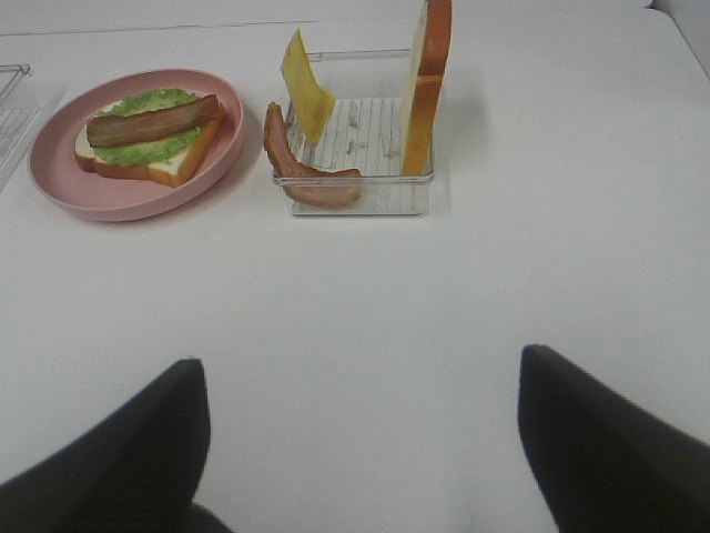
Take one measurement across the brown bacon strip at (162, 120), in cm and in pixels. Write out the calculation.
Actual size ≈ 12.0 cm
Edges: (88, 135), (218, 110)
Apparent size = sqrt((218 - 88)^2 + (135 - 110)^2) = 132 px
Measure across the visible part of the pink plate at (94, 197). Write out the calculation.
Actual size ≈ 19.7 cm
Edges: (33, 181), (242, 111)
Apparent size = sqrt((242 - 33)^2 + (181 - 111)^2) = 220 px
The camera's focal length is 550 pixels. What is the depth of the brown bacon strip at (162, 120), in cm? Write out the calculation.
Depth = focal length * actual size / apparent size = 550 * 12.0 / 132 = 50.0 cm
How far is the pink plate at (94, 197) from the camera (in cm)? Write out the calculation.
Depth = focal length * actual size / apparent size = 550 * 19.7 / 220 = 49.2 cm
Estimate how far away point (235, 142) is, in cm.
51.2
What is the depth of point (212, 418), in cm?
37.0
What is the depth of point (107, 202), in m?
0.501
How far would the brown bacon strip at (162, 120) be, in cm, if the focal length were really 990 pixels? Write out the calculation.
Depth = focal length * actual size / apparent size = 990 * 12.0 / 132 = 90.0 cm
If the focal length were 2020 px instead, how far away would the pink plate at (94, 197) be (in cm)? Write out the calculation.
Depth = focal length * actual size / apparent size = 2020 * 19.7 / 220 = 180.9 cm
